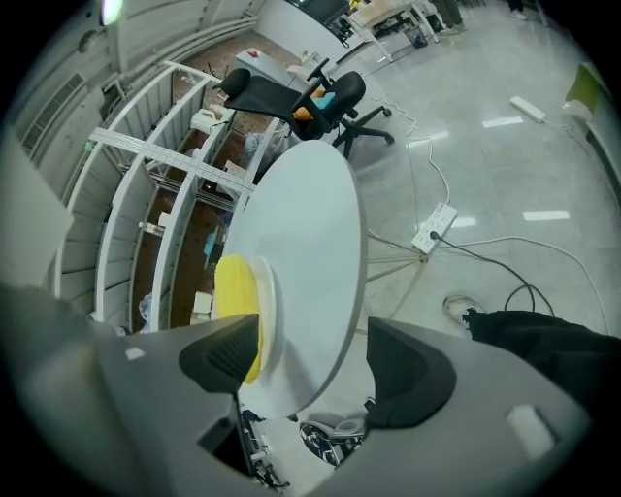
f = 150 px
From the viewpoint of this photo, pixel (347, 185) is 10.8 centimetres away.
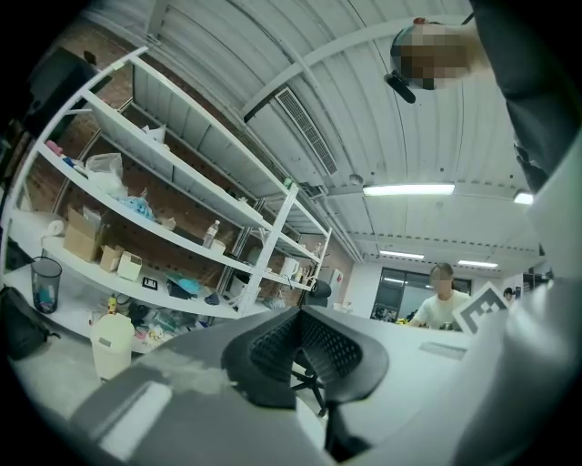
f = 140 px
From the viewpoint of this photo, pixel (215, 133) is 85.9 centimetres away.
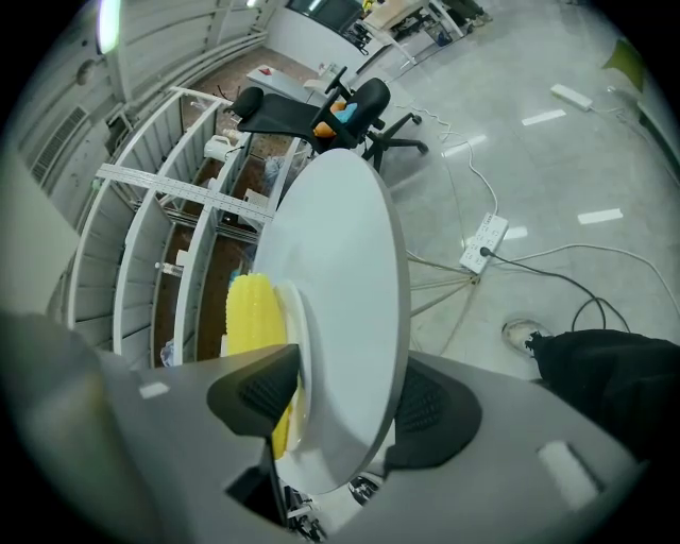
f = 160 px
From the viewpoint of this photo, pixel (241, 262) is 104.6 centimetres away.
